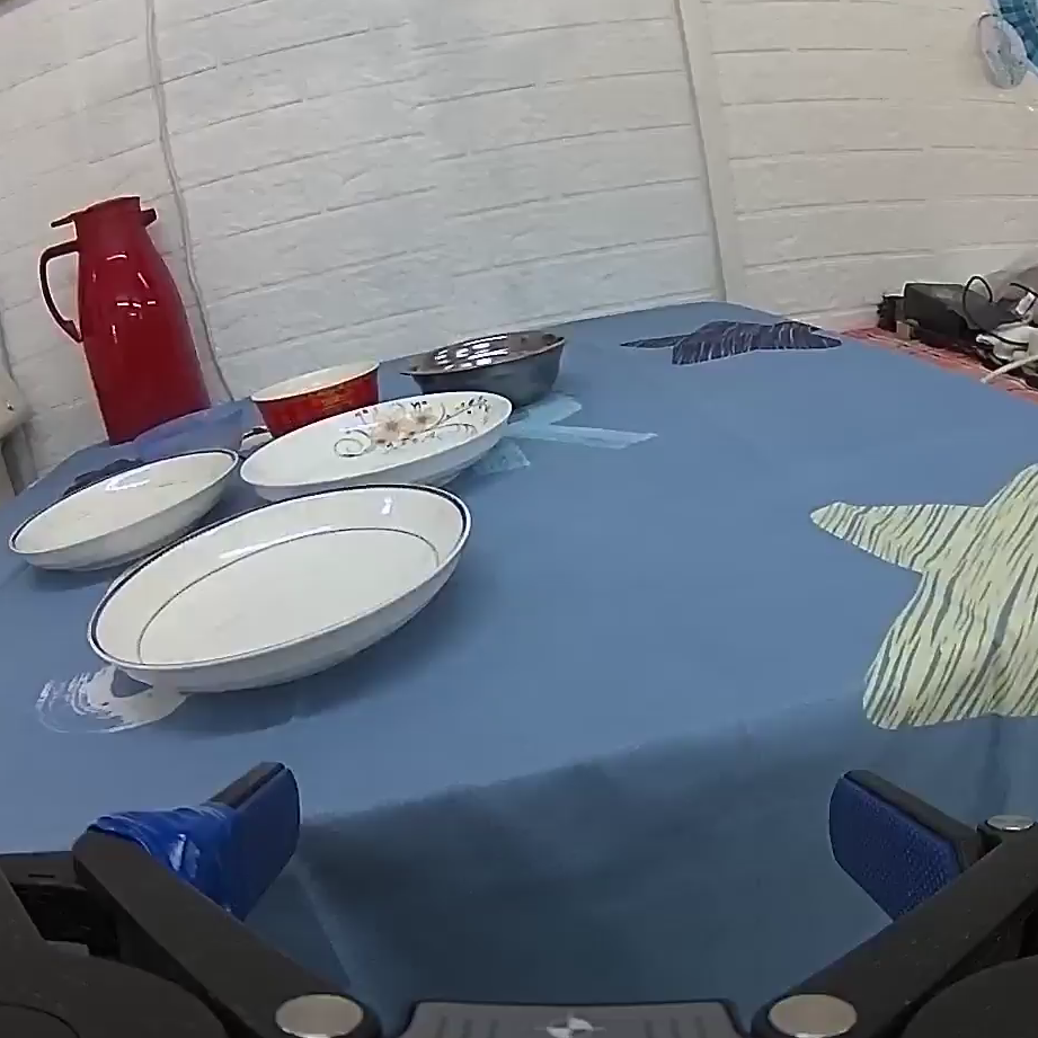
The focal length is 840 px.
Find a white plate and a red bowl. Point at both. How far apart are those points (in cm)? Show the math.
White plate: at (289, 587), depth ≈ 38.6 cm
Red bowl: at (307, 399), depth ≈ 59.9 cm
Offset in the image plane ≈ 14.9 cm
Depth offset = 59.9 - 38.6 = 21.3 cm
Total distance = √(offset in the image plane² + depth offset²) = √(14.9² + 21.3²) = 26.0 cm
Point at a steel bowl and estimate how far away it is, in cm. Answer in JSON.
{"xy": [520, 363], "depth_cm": 62.7}
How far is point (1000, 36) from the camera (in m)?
0.996
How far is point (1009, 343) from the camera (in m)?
0.911
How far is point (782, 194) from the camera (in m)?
1.046
